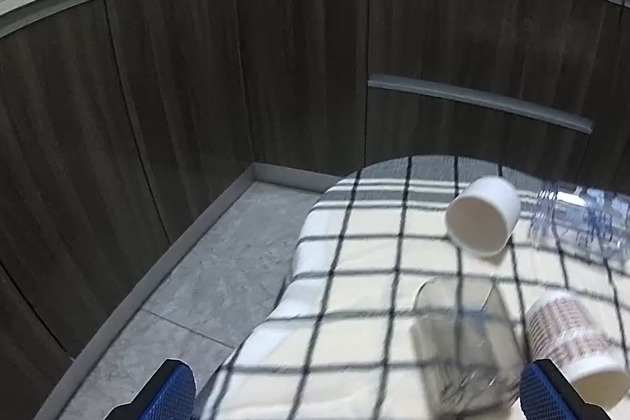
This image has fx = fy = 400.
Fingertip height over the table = 0.155 m.
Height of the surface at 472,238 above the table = 0.017 m.
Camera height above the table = 0.268 m.
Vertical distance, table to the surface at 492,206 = 0.061 m.
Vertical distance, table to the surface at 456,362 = 0.052 m.
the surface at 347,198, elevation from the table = 0.000 m.
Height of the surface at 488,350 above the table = 0.055 m.
